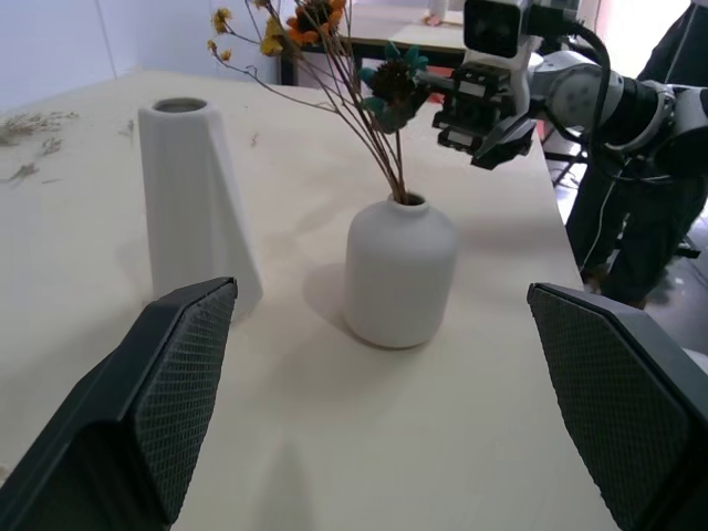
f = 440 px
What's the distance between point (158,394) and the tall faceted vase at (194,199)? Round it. 8 inches
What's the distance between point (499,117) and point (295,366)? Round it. 9 inches
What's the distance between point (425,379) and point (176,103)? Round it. 9 inches
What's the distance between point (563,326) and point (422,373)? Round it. 8 inches
